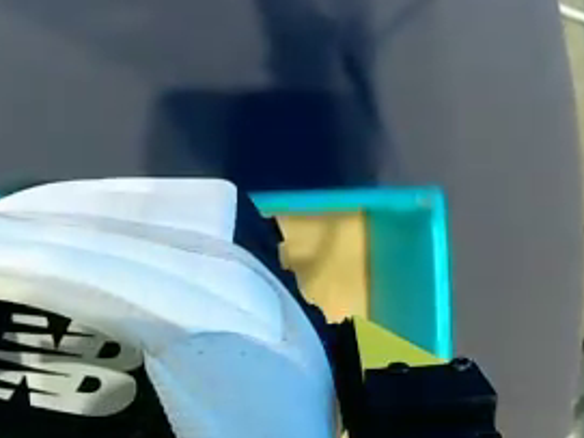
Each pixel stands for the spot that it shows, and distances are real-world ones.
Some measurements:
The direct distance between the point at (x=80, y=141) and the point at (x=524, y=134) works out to 401 millimetres.
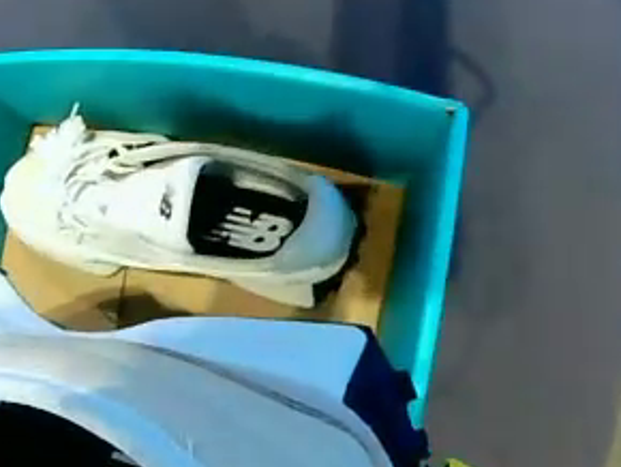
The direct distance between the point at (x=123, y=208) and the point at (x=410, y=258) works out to 179 millimetres.
